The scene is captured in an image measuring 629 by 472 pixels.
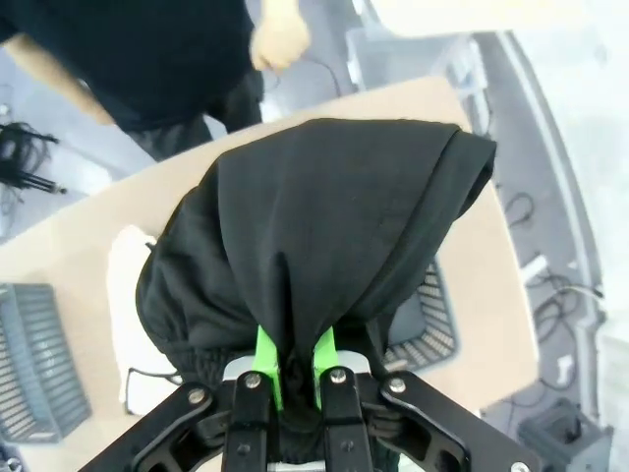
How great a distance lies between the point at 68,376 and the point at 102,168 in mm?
1262

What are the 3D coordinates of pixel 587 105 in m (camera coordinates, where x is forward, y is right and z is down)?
(1.150, 1.201, -0.613)

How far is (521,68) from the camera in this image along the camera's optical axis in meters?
1.45

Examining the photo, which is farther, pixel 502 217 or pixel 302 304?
pixel 502 217

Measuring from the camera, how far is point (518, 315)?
1.824ft

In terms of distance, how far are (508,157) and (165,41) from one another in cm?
151.6

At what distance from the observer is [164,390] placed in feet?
1.69

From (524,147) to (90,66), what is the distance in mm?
1710

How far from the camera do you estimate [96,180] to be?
4.856ft

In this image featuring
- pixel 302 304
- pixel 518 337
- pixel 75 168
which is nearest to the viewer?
pixel 302 304

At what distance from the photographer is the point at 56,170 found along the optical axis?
1.48 m

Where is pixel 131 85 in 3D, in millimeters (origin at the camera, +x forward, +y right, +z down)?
(508, -311, -271)

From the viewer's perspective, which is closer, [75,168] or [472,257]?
[472,257]

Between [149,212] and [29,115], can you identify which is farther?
[29,115]

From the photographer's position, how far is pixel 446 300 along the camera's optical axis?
43.4 cm

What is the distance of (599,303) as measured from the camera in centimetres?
134.9

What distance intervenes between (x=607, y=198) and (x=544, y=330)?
69.6 cm

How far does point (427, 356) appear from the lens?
1.523 feet

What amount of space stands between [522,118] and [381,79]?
2.400 ft

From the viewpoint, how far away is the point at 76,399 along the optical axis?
523mm

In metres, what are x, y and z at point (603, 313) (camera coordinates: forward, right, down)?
(1.322, 1.431, 0.337)

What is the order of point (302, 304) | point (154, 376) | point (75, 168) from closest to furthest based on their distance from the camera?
point (302, 304) → point (154, 376) → point (75, 168)

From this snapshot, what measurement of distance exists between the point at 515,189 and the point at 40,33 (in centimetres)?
172.7
